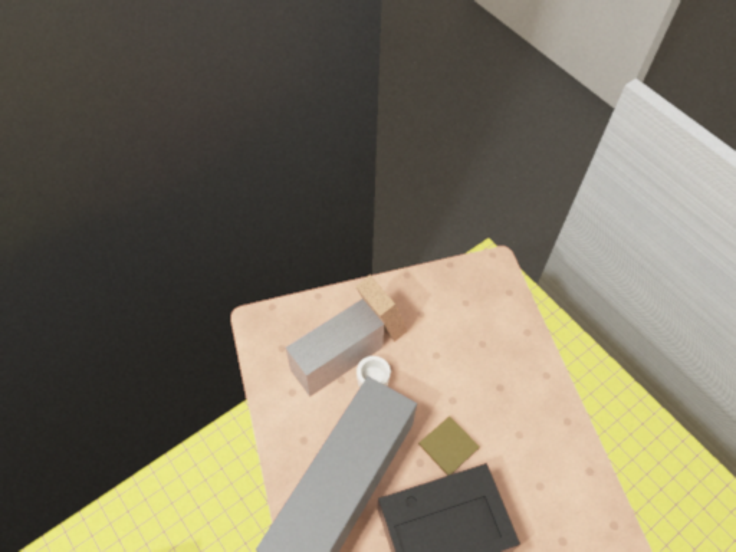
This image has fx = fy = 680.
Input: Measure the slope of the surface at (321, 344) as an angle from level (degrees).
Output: 0
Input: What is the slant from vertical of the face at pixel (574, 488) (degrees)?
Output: 90
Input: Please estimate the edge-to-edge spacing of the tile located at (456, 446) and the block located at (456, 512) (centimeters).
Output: 0.7
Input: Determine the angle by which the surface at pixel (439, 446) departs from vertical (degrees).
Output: 90
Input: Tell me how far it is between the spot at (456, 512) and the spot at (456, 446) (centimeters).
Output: 8.5
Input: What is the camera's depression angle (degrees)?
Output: 58
